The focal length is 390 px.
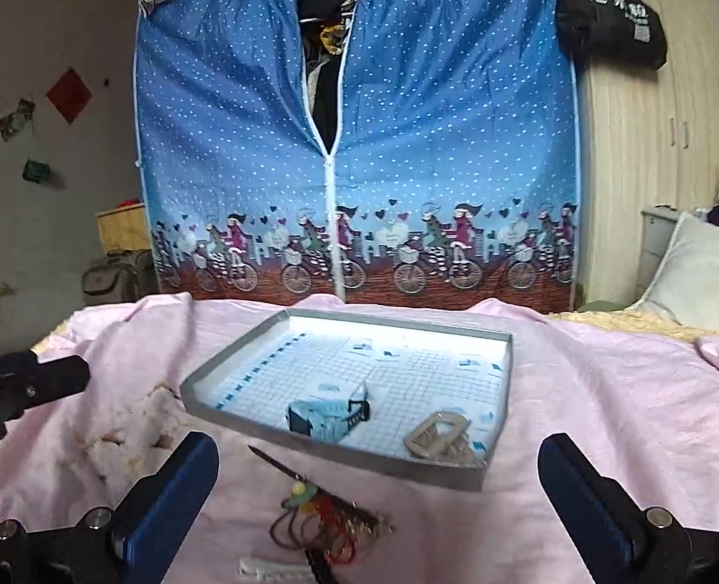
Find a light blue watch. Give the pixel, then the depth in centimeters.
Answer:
(328, 416), 34.3 centimeters

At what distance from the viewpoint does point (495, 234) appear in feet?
3.534

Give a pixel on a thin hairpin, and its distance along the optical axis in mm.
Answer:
(276,463), 322 mm

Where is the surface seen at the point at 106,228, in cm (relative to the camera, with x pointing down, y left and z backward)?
(-32.7, 120.2, -152.4)

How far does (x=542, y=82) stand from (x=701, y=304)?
759 mm

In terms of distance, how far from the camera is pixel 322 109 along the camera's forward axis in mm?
1096

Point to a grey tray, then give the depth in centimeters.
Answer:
(235, 357), 50.0 centimeters

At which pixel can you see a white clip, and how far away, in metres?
(273, 568), 0.196 metres

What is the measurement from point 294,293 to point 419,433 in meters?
0.986

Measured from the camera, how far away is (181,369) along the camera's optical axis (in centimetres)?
47.8

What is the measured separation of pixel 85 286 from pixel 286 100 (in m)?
1.090

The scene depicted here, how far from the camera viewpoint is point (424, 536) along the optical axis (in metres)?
0.228

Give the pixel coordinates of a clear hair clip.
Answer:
[438,432]

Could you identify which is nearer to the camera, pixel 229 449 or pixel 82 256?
pixel 229 449

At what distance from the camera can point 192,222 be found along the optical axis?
1249 millimetres

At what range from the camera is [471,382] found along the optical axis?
42.2 centimetres

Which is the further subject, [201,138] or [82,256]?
[82,256]

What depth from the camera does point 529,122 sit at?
3.155 ft

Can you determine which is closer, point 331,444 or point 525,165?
point 331,444

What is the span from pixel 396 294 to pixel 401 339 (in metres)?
0.664

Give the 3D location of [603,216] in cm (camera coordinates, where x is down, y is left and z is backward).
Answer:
(-26.5, -79.1, -106.0)

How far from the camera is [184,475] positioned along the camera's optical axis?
0.262ft
